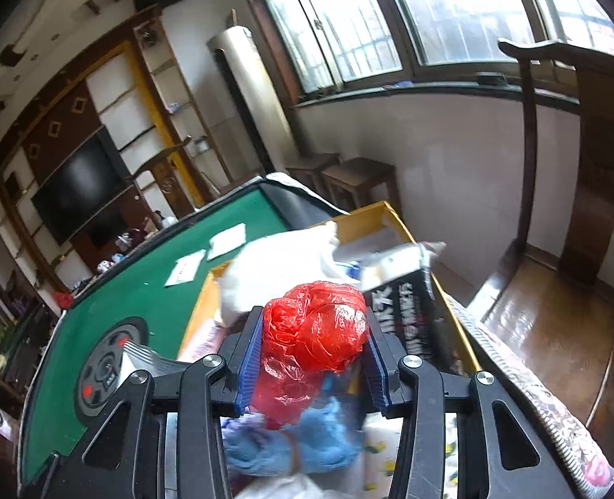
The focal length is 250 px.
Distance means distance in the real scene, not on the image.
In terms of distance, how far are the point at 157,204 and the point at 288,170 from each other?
1.374m

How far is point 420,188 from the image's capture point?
1085 millimetres

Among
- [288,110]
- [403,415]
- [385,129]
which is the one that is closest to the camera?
[403,415]

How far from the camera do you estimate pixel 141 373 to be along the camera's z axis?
0.209 feet

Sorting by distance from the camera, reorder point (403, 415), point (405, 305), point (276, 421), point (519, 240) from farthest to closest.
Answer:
1. point (519, 240)
2. point (405, 305)
3. point (276, 421)
4. point (403, 415)

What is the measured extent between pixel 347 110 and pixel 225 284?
1399 millimetres

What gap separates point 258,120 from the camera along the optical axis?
1.822 meters

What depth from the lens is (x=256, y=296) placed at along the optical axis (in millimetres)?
169

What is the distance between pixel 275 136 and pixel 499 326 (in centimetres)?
199.2

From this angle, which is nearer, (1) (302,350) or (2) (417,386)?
(2) (417,386)

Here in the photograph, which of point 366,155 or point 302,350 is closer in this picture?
point 302,350

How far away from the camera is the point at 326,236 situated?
204 mm

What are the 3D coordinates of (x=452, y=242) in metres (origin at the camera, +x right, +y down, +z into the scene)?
(0.667, -0.035, 1.035)

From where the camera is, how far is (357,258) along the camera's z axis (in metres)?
0.273

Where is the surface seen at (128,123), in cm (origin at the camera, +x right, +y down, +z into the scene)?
(-167.7, -118.8, 173.5)

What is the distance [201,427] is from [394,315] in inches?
4.81

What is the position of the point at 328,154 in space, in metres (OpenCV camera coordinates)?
(0.157, -0.711, 1.803)

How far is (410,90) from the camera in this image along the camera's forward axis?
2.493ft

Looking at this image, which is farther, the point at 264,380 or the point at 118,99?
the point at 118,99

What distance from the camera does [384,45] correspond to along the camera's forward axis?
96.6 centimetres

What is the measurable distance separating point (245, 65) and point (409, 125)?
144.9 centimetres

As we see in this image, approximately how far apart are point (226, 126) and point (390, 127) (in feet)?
5.428

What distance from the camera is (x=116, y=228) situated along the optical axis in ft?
6.827
